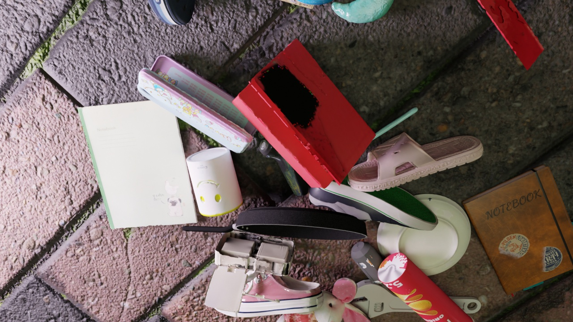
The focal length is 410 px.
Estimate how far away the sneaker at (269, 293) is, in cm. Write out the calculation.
Edges: (216, 309), (323, 300)
Real size across the view ≈ 21.0 cm
Size in the image = √((323 − 216)² + (309 − 300)²) = 107 px
Depth = focal length × real size ÷ size in the image = 410 × 21.0 ÷ 107 = 80.5 cm
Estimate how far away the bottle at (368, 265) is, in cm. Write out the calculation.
Edges: (351, 247), (380, 282)
Real size across the view ≈ 9.0 cm
Size in the image = √((380 − 351)² + (282 − 247)²) = 45 px
Depth = focal length × real size ÷ size in the image = 410 × 9.0 ÷ 45 = 82.0 cm
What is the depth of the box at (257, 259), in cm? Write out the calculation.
Edges: (251, 233), (235, 312)
Real size across the view ≈ 14.8 cm
Size in the image = √((251 − 235)² + (312 − 233)²) = 81 px
Depth = focal length × real size ÷ size in the image = 410 × 14.8 ÷ 81 = 74.9 cm
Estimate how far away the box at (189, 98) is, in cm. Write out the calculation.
Edges: (140, 70), (253, 140)
Real size across the view ≈ 23.0 cm
Size in the image = √((253 − 140)² + (140 − 70)²) = 133 px
Depth = focal length × real size ÷ size in the image = 410 × 23.0 ÷ 133 = 70.9 cm
